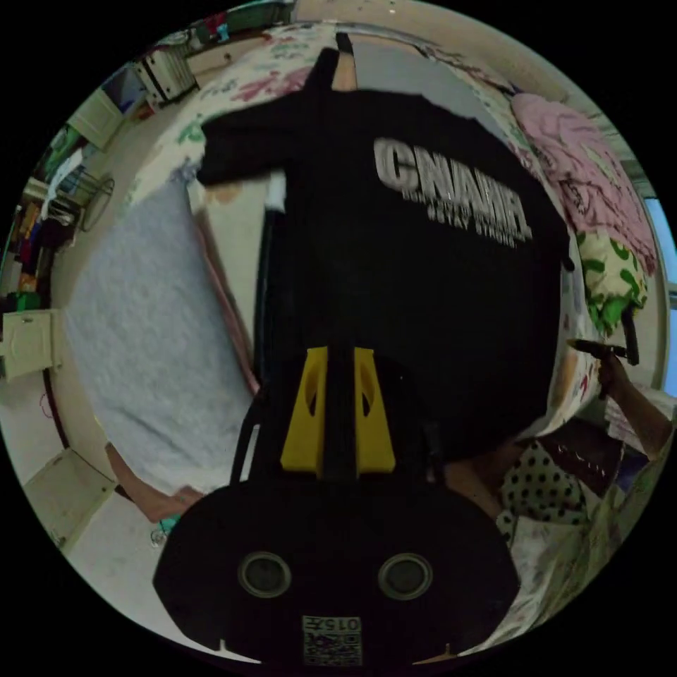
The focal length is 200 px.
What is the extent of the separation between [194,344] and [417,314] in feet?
0.803

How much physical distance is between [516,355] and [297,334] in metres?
0.362

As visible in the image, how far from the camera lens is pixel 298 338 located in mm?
216

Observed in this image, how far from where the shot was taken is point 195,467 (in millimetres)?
150

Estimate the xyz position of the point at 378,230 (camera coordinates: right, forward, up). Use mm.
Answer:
(44, 215, 138)

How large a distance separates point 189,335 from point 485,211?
44.4cm

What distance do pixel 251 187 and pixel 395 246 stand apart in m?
0.196

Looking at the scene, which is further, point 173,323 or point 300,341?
point 300,341

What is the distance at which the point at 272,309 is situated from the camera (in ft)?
0.684

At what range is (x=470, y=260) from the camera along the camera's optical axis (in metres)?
0.236

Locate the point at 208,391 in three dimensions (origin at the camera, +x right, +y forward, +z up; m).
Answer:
(-0.122, 0.153, -0.043)

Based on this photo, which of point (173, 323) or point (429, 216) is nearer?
point (173, 323)

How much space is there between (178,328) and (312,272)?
0.489 feet

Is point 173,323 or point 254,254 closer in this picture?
point 173,323

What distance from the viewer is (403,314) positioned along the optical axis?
0.759 feet

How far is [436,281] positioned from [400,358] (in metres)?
0.113

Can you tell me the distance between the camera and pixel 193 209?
18.2cm

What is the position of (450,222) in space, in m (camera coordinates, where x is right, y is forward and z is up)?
(0.156, 0.226, 0.174)

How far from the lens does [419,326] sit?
23.6 cm

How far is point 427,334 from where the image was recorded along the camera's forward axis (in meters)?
0.238

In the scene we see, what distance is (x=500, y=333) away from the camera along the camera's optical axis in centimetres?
25.7
